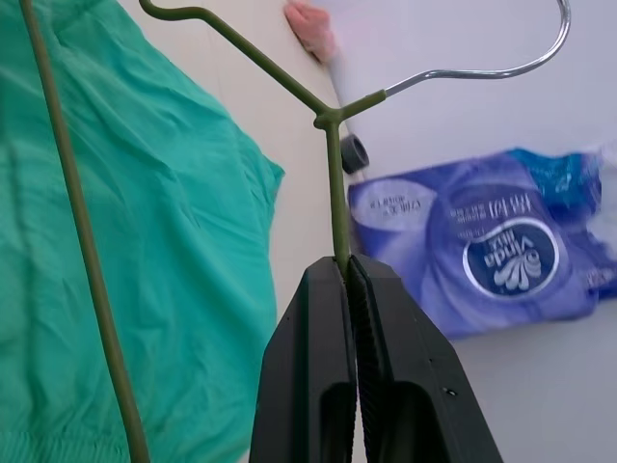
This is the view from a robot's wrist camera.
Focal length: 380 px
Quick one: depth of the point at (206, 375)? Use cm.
It's 22.1 centimetres away.
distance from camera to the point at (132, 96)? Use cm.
26.4 centimetres from the camera.
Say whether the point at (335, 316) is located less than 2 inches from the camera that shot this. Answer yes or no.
No.
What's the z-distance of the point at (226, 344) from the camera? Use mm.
Depth: 251 millimetres.
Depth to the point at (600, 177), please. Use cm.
It's about 52.7 centimetres away.
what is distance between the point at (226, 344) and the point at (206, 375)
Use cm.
It's about 3.2 centimetres.
